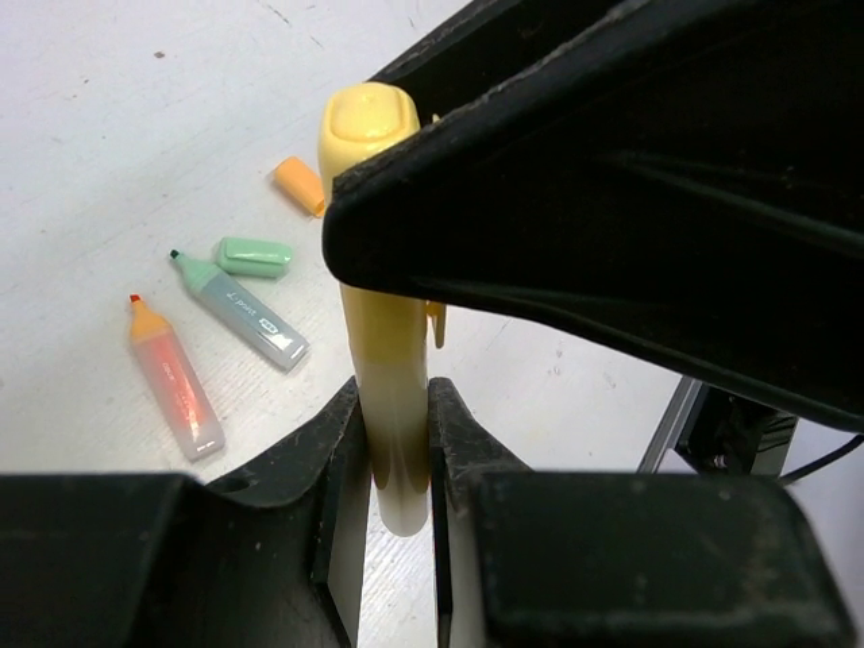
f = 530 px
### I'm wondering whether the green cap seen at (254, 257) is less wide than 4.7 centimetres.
yes

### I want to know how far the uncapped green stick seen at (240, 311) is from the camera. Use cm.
Depth: 32.9 centimetres.

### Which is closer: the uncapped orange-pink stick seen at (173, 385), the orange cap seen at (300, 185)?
The uncapped orange-pink stick is nearer.

